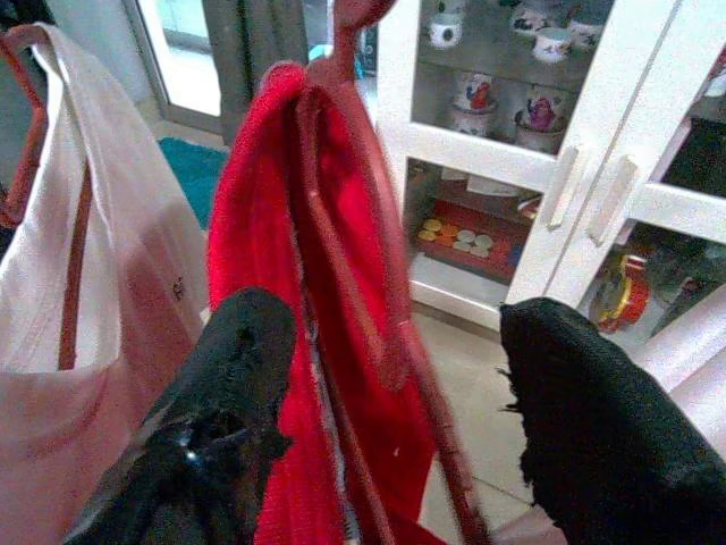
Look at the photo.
What's the depth to the spot at pixel (241, 514) (inches)? Just the number.
=> 2.4
If I drew a straight line from the spot at pixel (456, 110) to the spot at pixel (581, 301), how long would it be (inches)? Just the number.
=> 16.8
Does the spot at pixel (581, 301) lie beyond 80 inches of the camera? (Y/N)
=> N.
distance from the spot at pixel (707, 252) to the spot at pixel (320, 228) (inches)? Just the number.
=> 30.4
which one closer to camera, the spot at pixel (456, 110) or the spot at pixel (545, 80)?
=> spot at pixel (545, 80)
What's the depth to the spot at pixel (320, 228) (inches)? Just the number.
=> 6.0
Is the spot at pixel (707, 252) further away from the camera than the spot at pixel (310, 101)? (Y/N)
=> Y.
Please estimate how far the spot at pixel (545, 80) lies from the spot at pixel (310, 101). Answer in inches. Just the number.
=> 24.8
